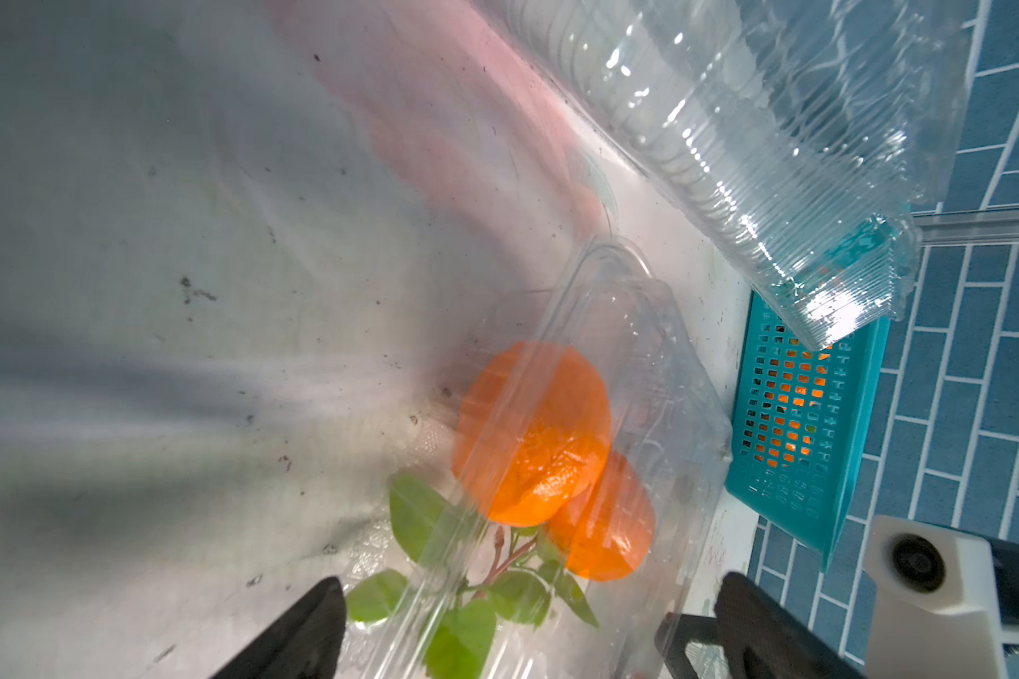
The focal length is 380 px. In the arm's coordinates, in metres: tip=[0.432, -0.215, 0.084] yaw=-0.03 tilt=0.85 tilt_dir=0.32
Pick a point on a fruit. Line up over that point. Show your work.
Fruit: pixel (538, 458)
Spot straight below the gripper: (398, 478)
Offset right in the image ≈ 0.027 m
Offset up in the image ≈ 0.013 m
Image right, in the arm's axes = (cos(yaw), sin(yaw)) = (cos(-0.03), sin(-0.03)) = (1.000, -0.030)
Image up, in the arm's axes = (-sin(yaw), cos(yaw)) = (0.030, 1.000)
Move = offset right × image right + offset up × image up = 0.027 × (1.000, -0.030) + 0.013 × (0.030, 1.000) = (0.027, 0.012) m
New position = tip + move = (0.432, -0.215) + (0.027, 0.012) = (0.459, -0.203) m
Distance to move = √(0.027² + 0.012²) = 0.030 m
Lined up to begin with (within 0.02 m)? 0.030 ≥ 0.02, so no
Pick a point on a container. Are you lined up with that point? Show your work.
Container: pixel (806, 394)
Spot straight below the gripper: (398, 478)
Offset right in the image ≈ 0.376 m
Offset up in the image ≈ -0.038 m (as if seen from straight overhead; perspective puts the point's pixel above the landing spot)
Image right, in the arm's axes = (cos(yaw), sin(yaw)) = (cos(-0.03), sin(-0.03)) = (1.000, -0.030)
Image up, in the arm's axes = (-sin(yaw), cos(yaw)) = (0.030, 1.000)
Move = offset right × image right + offset up × image up = 0.376 × (1.000, -0.030) + (-0.038) × (0.030, 1.000) = (0.375, -0.049) m
New position = tip + move = (0.432, -0.215) + (0.375, -0.049) = (0.807, -0.264) m
Distance to move = √(0.375² + (-0.049)²) = 0.378 m
Lined up (within 0.02 m)? 0.378 ≥ 0.02, so no
